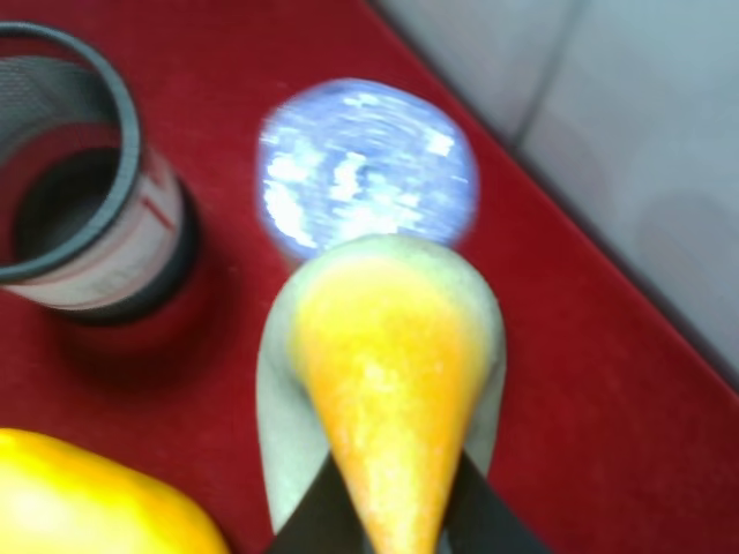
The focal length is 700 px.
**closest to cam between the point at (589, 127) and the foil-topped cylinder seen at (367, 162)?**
foil-topped cylinder seen at (367, 162)

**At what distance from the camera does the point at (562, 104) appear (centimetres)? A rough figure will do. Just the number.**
29

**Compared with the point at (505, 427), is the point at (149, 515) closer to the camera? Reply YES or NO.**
YES.

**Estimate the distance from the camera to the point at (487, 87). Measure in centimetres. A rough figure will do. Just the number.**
33

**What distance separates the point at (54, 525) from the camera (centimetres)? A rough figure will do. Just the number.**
23

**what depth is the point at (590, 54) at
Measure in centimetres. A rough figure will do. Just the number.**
26

